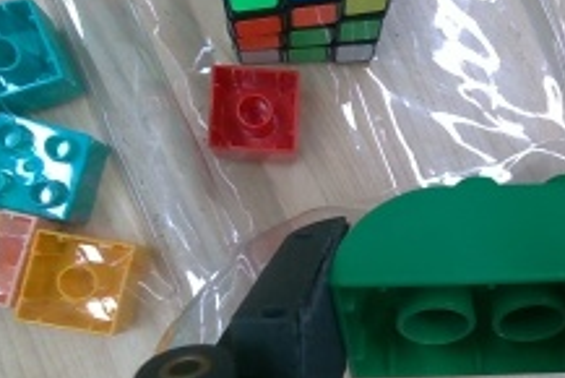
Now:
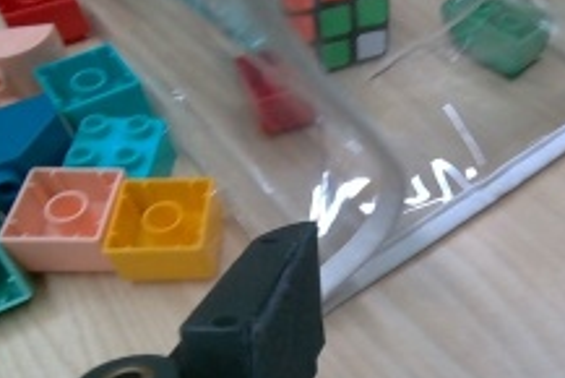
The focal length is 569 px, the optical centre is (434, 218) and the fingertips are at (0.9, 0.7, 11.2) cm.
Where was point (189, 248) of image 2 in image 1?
[102, 329]
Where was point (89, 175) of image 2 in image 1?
[0, 216]
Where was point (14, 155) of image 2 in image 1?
out of view
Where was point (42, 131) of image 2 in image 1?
out of view
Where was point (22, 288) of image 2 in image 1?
out of view
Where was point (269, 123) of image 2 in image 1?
[232, 156]
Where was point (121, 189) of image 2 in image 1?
[34, 240]
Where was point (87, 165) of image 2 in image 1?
out of view
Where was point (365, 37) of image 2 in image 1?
[348, 49]
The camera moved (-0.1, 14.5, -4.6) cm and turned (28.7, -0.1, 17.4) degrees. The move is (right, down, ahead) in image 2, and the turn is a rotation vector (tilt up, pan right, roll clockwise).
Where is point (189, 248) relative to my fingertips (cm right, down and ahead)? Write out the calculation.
Same point in image 1: (102, 329)
Lens distortion: small
With the camera's turn undone = (102, 329) rotated by (-28.7, 0.1, -17.4) degrees = (108, 832)
Shift in y = 832 - 248 = 584 px
Pixels from centre = 832 - 218 = 614 px
Depth = (focal length * move down - pixels from centre * move ahead) / shift = (569 * 14.5 - 614 * (-4.6)) / 584 = (8250.5 - (-2824.4)) / 584 = 11074.9 / 584 = 19.0 cm
Right of the camera = (x - centre x) * depth / focal length = (189 - 434) * 19.0 / 569 = -8.2 cm
Down from the camera = (y - centre y) * depth / focal length = (248 - 218) * 19.0 / 569 = 1.0 cm
Offset = (right, down, depth) - fingertips = (-8.2, 1.0, 19.0) - (0.9, 0.7, 11.2) = (-9.1, 0.3, 7.8) cm
Between the fingers? no
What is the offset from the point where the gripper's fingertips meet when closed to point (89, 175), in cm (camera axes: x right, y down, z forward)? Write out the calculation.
Same point in image 1: (0, 216)
Lens distortion: small
With the camera's turn undone = (0, 216) rotated by (-28.7, 0.1, -17.4) degrees = (-17, 693)
Shift in y = 693 - 175 = 518 px
Pixels from centre = 693 - 218 = 475 px
Depth = (focal length * move down - pixels from centre * move ahead) / shift = (569 * 14.5 - 475 * (-4.6)) / 518 = (8250.5 - (-2185)) / 518 = 10435.5 / 518 = 20.1 cm
Right of the camera = (x - centre x) * depth / focal length = (89 - 434) * 20.1 / 569 = -12.2 cm
Down from the camera = (y - centre y) * depth / focal length = (175 - 218) * 20.1 / 569 = -1.5 cm
Offset = (right, down, depth) - fingertips = (-12.2, -1.5, 20.1) - (0.9, 0.7, 11.2) = (-13.1, -2.2, 8.9) cm
Between the fingers? no
